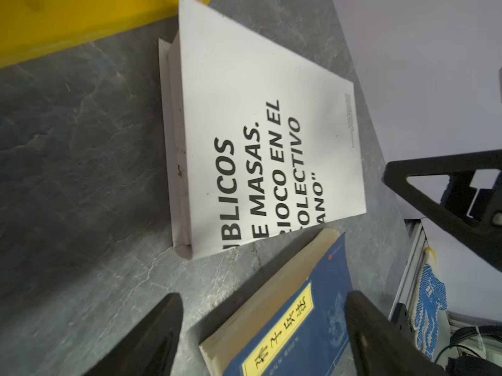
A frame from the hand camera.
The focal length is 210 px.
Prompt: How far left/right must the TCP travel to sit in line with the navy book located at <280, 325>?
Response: 2.0 cm right

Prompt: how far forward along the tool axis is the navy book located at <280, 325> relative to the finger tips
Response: 5.2 cm

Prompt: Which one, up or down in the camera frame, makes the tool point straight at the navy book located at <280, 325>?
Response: down

